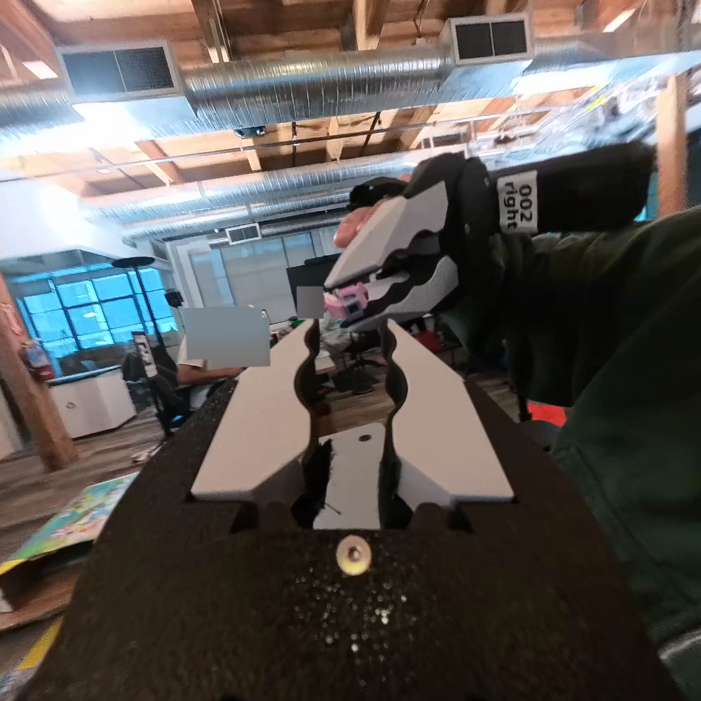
distance from camera to the dark green sleeve @ <606, 341> = 0.3 m
closer: the colourful booklet @ <76, 523> or point <269, 71> = The colourful booklet @ <76, 523>
depth of point <168, 222> = 4.8 m
point <244, 123> depth (from camera) = 2.4 m
camera range to point <108, 264> = 4.7 m
point <682, 171> camera distance = 3.4 m
distance point <435, 452> to point <682, 171> = 5.5 m
point <75, 311> distance from viewpoint = 4.9 m
